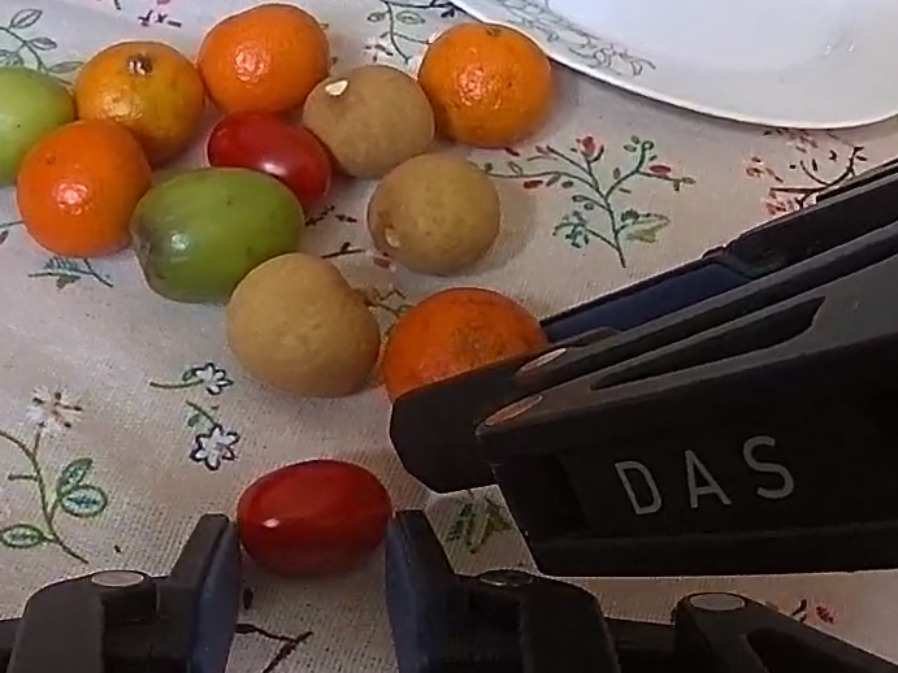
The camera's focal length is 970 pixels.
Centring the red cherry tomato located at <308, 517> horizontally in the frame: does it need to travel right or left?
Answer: Right.
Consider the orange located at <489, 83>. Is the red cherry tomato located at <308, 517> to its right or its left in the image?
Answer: Left.
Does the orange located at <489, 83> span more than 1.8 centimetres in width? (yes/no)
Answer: Yes.
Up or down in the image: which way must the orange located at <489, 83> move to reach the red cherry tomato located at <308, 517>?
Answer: Down.
